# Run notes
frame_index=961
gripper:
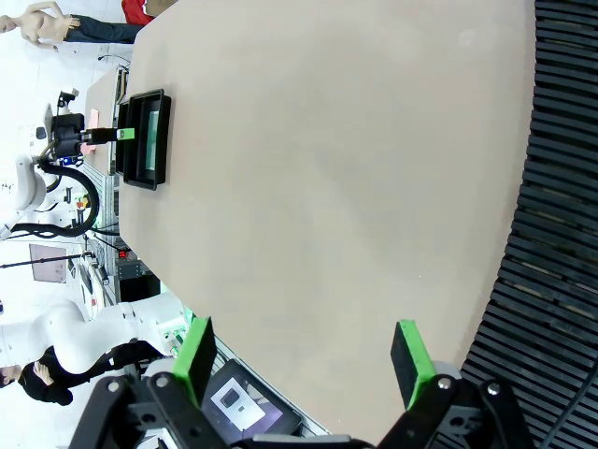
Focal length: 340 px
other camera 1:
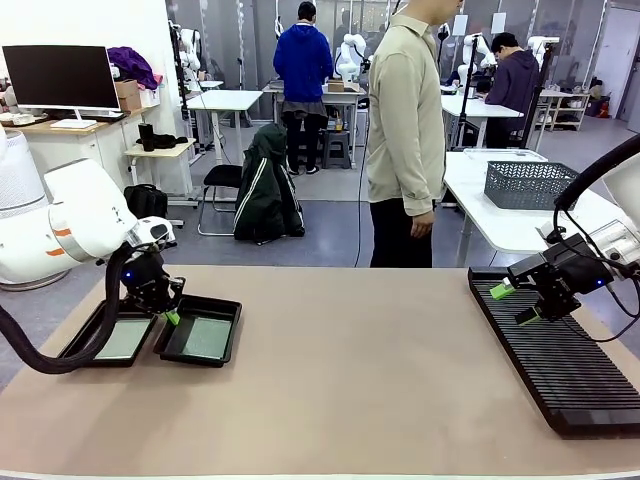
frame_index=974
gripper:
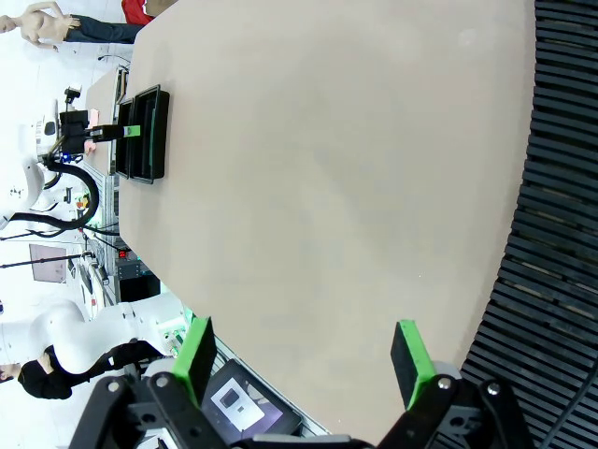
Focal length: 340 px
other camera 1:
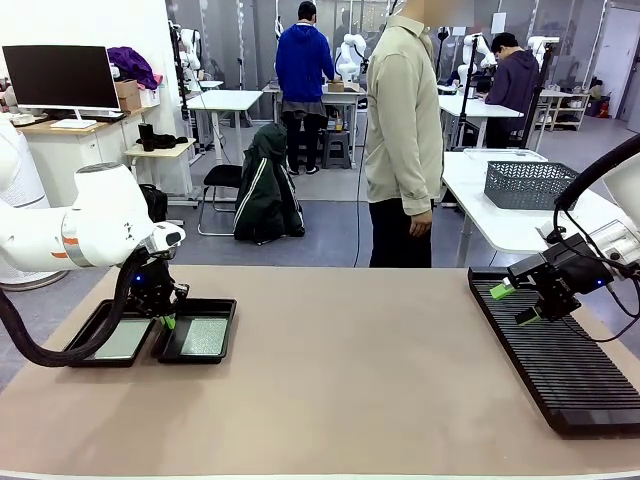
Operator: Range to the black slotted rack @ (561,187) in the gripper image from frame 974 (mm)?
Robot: 153 millimeters
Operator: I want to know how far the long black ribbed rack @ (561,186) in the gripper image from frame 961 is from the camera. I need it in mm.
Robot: 153 millimeters
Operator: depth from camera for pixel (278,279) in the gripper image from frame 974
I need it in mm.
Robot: 382 millimeters
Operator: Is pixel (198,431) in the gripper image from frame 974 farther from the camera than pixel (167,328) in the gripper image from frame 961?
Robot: No
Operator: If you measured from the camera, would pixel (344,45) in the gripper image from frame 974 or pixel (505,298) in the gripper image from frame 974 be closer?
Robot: Pixel (505,298) in the gripper image from frame 974
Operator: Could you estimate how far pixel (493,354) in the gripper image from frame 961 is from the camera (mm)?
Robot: 190 millimeters
